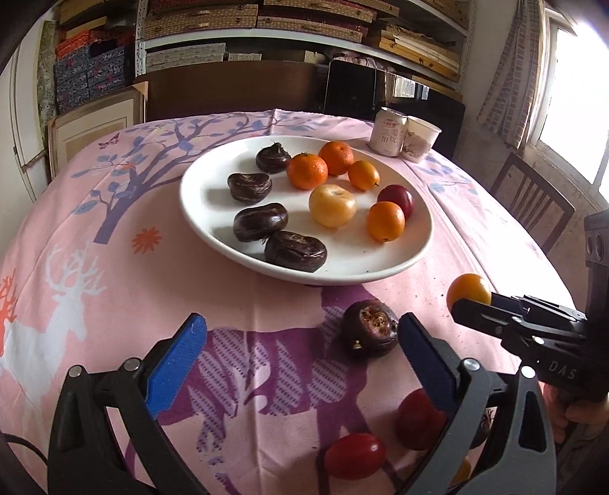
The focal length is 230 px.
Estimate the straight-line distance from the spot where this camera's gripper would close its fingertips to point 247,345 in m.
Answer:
0.042

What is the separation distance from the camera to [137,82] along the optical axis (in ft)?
2.182

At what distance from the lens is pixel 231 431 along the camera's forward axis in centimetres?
9.7

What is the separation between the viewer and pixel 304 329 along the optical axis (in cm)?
15.0

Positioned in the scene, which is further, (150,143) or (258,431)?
(150,143)

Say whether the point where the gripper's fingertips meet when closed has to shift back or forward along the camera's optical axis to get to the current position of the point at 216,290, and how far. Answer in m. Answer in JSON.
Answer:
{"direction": "forward", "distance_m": 0.030}

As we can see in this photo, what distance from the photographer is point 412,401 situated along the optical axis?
3.92 inches

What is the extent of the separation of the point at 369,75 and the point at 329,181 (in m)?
0.994

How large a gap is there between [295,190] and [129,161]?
0.946 feet

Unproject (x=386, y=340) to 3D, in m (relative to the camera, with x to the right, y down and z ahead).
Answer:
(0.052, 0.055, 0.130)

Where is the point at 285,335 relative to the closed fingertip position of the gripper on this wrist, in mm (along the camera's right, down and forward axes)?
(-10, 20, 15)

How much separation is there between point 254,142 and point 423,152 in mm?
323

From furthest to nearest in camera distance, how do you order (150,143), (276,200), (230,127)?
(230,127), (150,143), (276,200)

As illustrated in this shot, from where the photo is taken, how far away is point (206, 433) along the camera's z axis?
9.3 cm

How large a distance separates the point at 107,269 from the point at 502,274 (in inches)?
16.70

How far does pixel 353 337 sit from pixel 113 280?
0.190m

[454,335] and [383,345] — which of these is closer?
[383,345]

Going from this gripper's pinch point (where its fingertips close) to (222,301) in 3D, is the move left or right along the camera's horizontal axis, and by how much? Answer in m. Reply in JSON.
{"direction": "left", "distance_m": 0.055}

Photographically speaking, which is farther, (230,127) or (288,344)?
(230,127)

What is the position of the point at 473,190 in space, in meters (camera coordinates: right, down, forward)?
(0.327, -0.115, 0.347)

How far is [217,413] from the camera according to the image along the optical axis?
0.103 meters

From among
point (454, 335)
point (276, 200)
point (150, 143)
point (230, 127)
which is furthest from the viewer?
point (230, 127)

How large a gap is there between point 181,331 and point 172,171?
25.7cm

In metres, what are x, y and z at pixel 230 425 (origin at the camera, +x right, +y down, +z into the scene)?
(-0.040, 0.097, 0.099)

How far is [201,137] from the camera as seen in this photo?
36.1 centimetres

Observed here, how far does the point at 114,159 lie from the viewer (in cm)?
29.2

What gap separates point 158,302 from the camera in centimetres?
14.4
